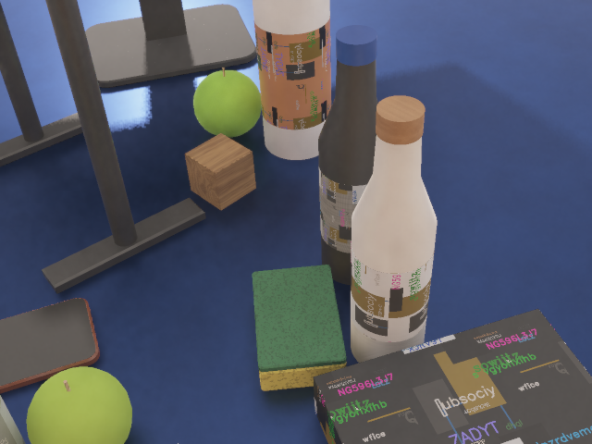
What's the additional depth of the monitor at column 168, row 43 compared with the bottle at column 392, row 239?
19.8 inches.

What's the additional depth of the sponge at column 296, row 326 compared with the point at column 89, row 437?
3.6 inches.

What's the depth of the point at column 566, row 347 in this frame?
21.5 inches.

